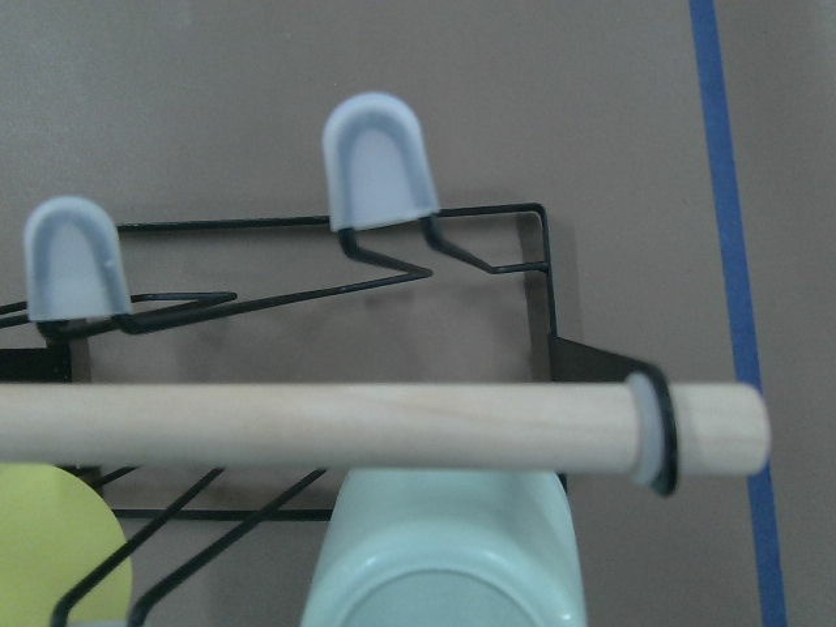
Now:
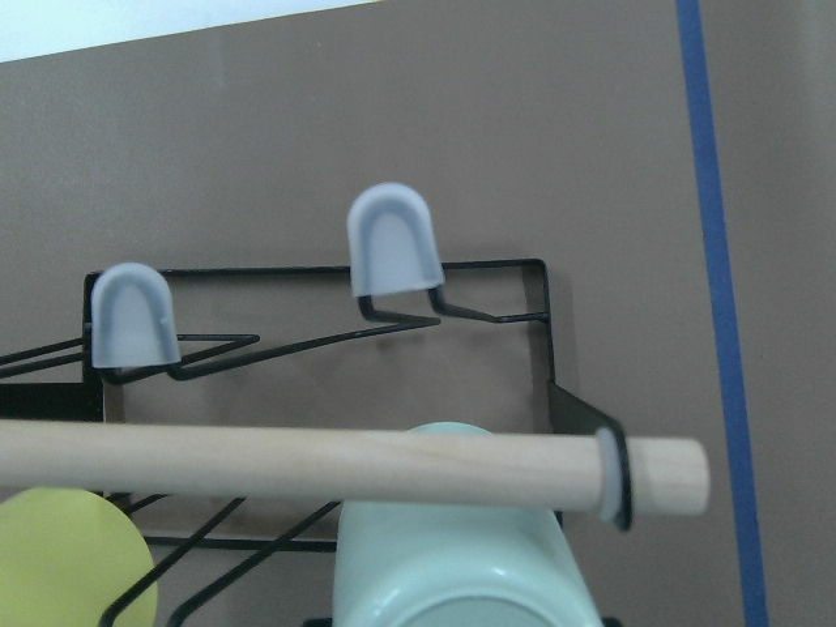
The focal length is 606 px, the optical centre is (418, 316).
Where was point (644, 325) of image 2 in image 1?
[651, 274]
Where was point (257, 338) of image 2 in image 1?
[235, 296]
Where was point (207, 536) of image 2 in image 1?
[184, 507]
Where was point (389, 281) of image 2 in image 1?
[374, 210]
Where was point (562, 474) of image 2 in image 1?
[589, 430]
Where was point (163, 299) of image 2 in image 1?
[108, 239]
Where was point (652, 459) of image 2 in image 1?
[697, 409]
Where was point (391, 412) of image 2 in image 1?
[381, 373]
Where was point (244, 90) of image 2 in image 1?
[211, 25]
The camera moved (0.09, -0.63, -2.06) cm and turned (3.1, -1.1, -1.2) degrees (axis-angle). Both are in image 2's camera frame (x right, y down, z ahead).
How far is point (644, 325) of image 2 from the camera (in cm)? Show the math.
Match in image 1: (651, 274)
Lens distortion: small
With the camera's turn undone = (651, 274) rotated by (-3.1, 1.1, 1.2) degrees = (664, 312)
Shift in x = 664 - 644 = 20 px
Pixels from centre = 664 - 418 = 246 px
Depth = (focal length · move right - pixels from centre · move ahead) / shift = (606 · 0.09 - 246 · (-2.06)) / 20 = (54.54 - (-506.76)) / 20 = 561.3 / 20 = 28.1 cm
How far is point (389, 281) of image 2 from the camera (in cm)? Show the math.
Match in image 1: (374, 210)
Lens distortion: small
With the camera's turn undone = (374, 210) rotated by (-3.1, 1.1, 1.2) degrees = (388, 243)
Shift in y = 243 - 281 = -38 px
Pixels from centre = 243 - 316 = -73 px
Depth = (focal length · move down - pixels from centre · move ahead) / shift = (606 · (-0.63) - (-73) · (-2.06)) / (-38) = (-381.78 - 150.38) / (-38) = -532.16 / (-38) = 14.0 cm
